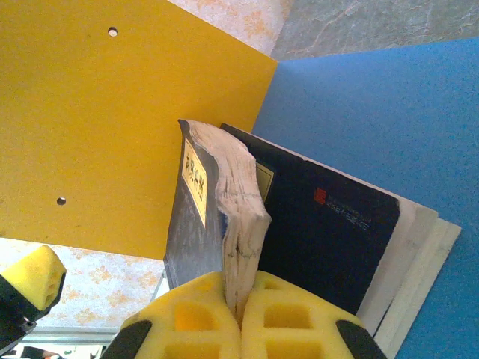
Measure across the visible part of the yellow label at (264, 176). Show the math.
Physical span ≈ 1.7 cm
Edge pixels: (264, 166), (266, 197)
Span in the image = √((266 − 264)² + (197 − 166)²) = 31 px
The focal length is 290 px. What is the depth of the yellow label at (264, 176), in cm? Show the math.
Distance = focal length × physical span / span in the image = 290 × 1.7 / 31 = 15.9 cm
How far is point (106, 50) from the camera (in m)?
0.202
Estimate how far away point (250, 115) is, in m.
0.255
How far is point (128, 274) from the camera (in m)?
0.777
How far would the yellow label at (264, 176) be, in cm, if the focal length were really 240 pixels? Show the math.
Distance = focal length × physical span / span in the image = 240 × 1.7 / 31 = 13.2 cm
